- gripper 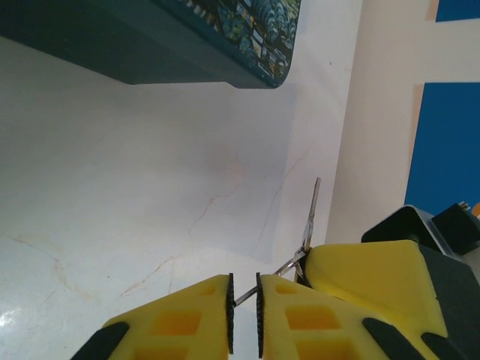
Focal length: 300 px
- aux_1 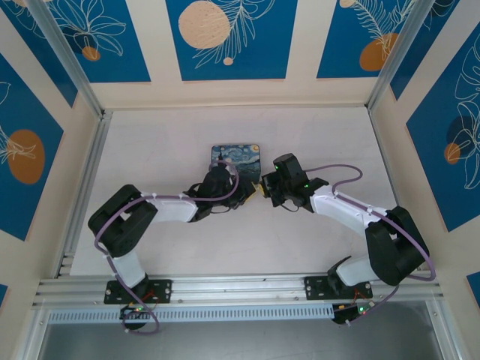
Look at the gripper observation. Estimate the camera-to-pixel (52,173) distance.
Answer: 0.11 meters
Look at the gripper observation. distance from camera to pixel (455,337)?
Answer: 0.08 meters
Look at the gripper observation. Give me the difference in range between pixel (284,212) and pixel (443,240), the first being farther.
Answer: 0.19 meters
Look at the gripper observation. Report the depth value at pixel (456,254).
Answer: 0.15 meters
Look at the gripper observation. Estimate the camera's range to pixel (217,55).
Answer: 0.08 meters
